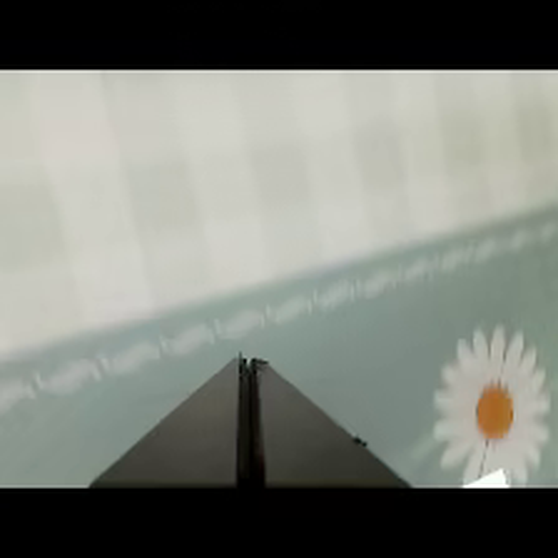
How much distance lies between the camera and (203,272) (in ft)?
1.134

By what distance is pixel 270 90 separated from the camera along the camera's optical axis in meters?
0.359

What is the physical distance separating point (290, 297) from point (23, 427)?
16.8 cm

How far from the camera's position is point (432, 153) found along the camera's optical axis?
1.377ft

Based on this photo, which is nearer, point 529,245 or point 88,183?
point 88,183

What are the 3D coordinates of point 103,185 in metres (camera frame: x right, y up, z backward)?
(-0.083, 0.055, -0.318)

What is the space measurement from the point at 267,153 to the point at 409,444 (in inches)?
8.68

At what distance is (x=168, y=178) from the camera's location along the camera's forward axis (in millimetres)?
334

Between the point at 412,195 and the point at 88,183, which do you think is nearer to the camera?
the point at 88,183

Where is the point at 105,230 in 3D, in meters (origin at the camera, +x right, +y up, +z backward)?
(-0.082, 0.031, -0.320)

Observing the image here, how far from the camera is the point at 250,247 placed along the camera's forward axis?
35.8cm

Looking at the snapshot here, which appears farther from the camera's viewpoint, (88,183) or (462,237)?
(462,237)

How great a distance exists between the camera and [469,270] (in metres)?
0.438

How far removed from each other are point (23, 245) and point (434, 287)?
0.893ft

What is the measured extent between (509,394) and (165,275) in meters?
0.285

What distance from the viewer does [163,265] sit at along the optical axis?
33.5 cm

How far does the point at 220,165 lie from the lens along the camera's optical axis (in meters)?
0.348

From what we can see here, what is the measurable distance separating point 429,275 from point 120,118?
23.4cm

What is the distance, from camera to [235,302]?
1.166 ft

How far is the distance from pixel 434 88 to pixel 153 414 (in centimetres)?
29.2

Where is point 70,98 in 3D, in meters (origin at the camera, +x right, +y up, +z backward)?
(-0.097, 0.098, -0.308)
